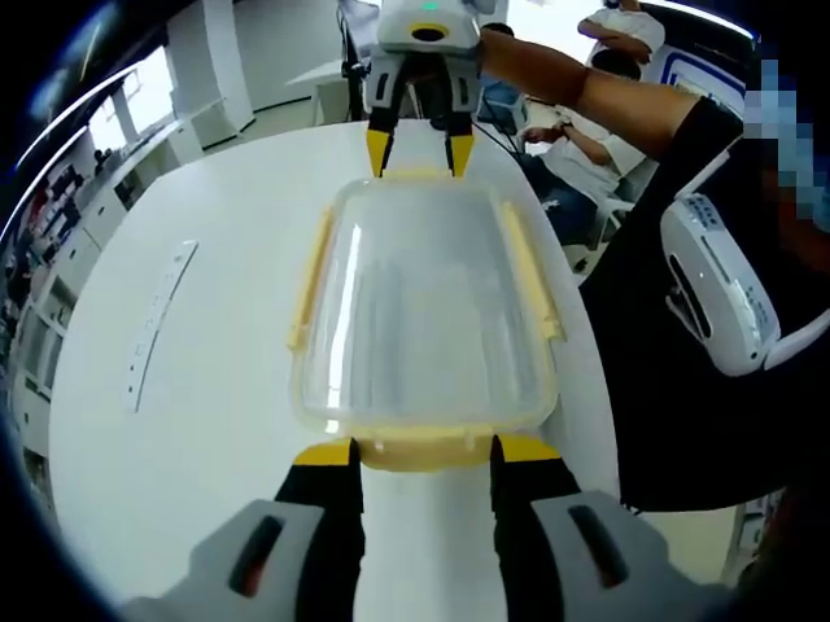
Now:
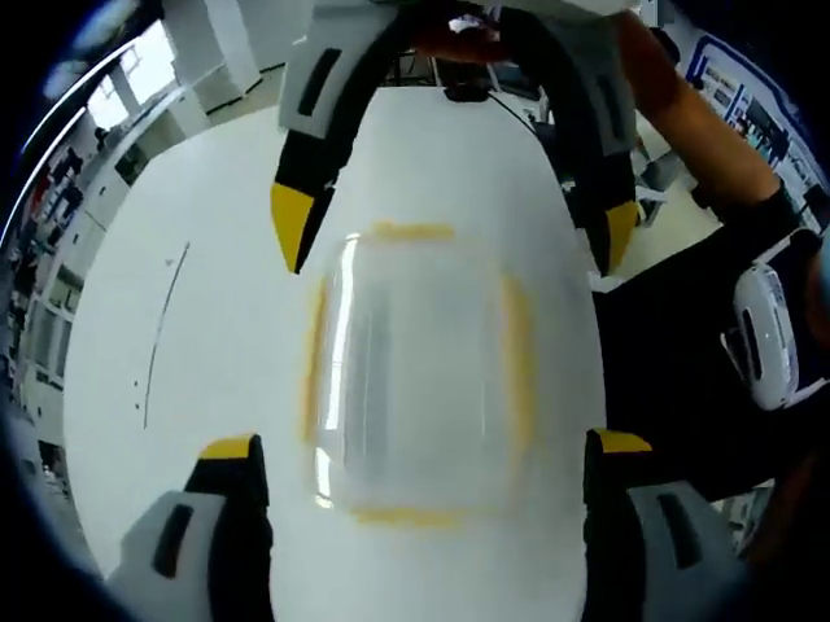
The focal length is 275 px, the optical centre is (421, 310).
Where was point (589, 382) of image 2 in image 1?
[581, 341]
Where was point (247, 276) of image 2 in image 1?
[257, 265]
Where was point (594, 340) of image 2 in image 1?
[579, 306]
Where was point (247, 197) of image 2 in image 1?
[256, 205]
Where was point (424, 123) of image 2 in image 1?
[414, 147]
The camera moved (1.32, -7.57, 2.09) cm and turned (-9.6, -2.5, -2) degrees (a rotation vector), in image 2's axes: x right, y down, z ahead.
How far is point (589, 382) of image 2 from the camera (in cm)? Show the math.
In image 1: (581, 341)
Lens distortion: too large to triangulate
Depth by eye: about 23.1 cm
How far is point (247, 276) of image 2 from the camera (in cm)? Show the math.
In image 1: (257, 265)
Lens distortion: too large to triangulate
Depth by eye: about 28.0 cm
